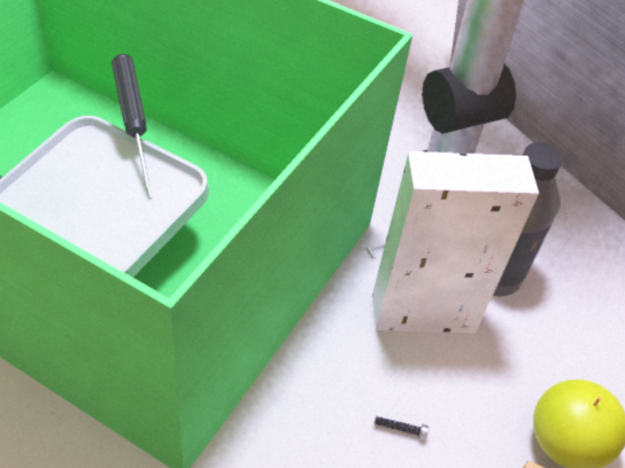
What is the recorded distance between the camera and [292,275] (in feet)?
1.976

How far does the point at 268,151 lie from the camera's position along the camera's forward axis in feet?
2.512

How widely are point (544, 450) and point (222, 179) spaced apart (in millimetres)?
383

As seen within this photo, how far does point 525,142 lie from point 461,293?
280 millimetres

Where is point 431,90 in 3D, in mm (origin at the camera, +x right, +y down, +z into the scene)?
(103, -126, 694)

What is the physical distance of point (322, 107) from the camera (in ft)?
2.261

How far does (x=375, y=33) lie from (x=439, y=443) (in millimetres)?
322

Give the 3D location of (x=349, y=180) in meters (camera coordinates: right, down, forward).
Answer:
(0.029, -0.042, 0.626)

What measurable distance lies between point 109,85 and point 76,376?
369mm

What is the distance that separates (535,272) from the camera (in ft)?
2.445

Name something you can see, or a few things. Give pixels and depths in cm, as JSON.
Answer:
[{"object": "tray", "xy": [105, 192], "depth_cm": 68.9}, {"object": "bolt", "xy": [403, 427], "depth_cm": 62.2}, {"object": "screwdriver", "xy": [131, 104], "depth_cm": 68.8}]

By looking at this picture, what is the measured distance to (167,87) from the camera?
0.781m

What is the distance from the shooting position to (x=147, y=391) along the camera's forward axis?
515mm

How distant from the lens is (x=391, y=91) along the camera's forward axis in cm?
61.5

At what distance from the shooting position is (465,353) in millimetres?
681
